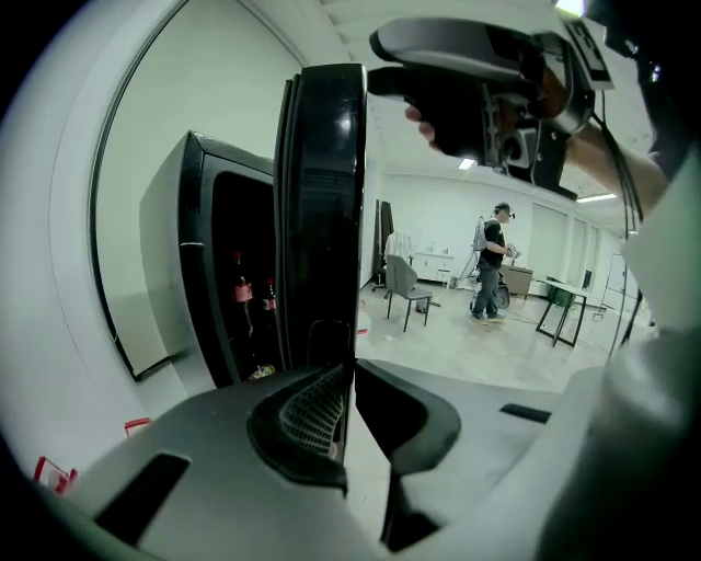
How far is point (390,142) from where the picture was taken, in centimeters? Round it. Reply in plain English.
The distance between the lens and point (390,142) is 267 cm.
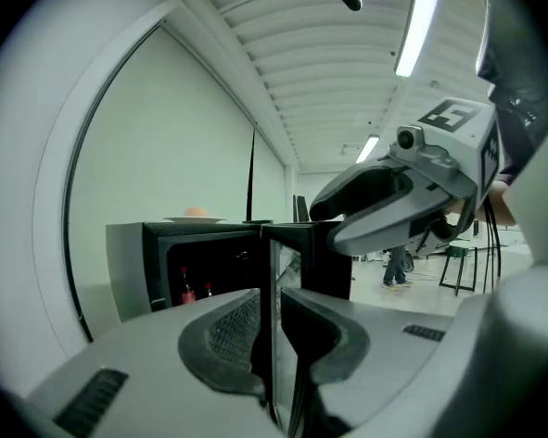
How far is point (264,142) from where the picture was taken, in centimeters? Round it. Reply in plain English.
The distance between the lens and point (264,142) is 236 cm.
